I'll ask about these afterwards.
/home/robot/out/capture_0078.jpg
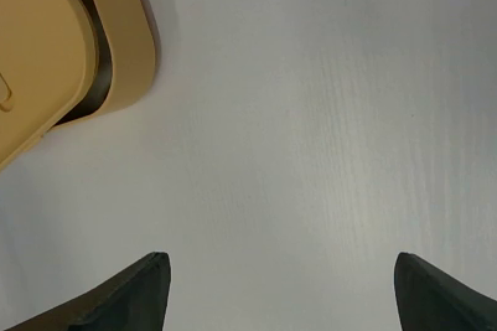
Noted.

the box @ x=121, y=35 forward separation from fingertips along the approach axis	6.4 inches
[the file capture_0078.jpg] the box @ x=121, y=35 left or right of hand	left
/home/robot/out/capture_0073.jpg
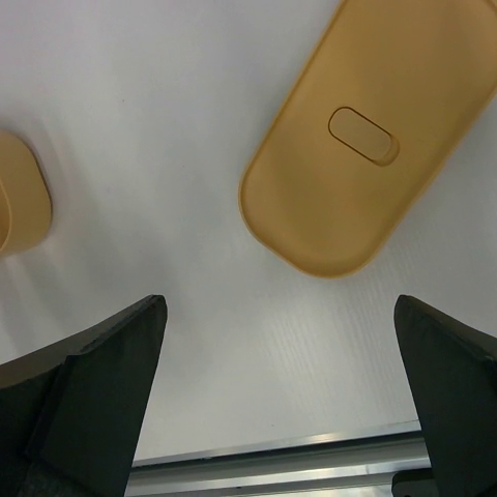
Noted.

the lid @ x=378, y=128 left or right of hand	right
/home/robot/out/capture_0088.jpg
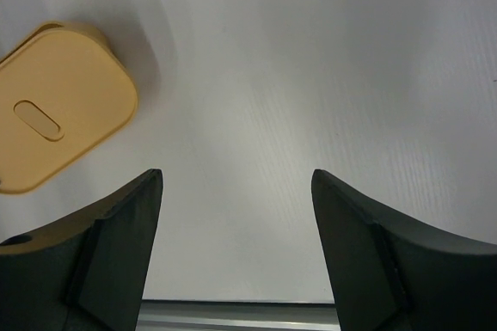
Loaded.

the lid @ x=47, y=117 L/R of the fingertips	left
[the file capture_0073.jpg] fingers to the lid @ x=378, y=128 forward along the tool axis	5.2 inches
